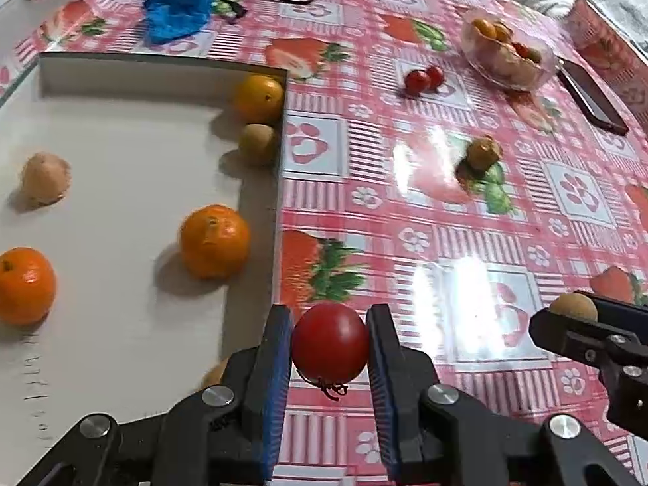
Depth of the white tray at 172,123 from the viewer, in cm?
26.7 cm, roughly.

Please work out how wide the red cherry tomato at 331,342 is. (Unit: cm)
Somewhere near 2.2 cm.

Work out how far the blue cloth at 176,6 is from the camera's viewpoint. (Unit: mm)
Maybe 368 mm.

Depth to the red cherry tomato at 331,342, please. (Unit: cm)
It's 10.2 cm away.

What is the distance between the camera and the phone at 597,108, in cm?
I'd say 42.6 cm.

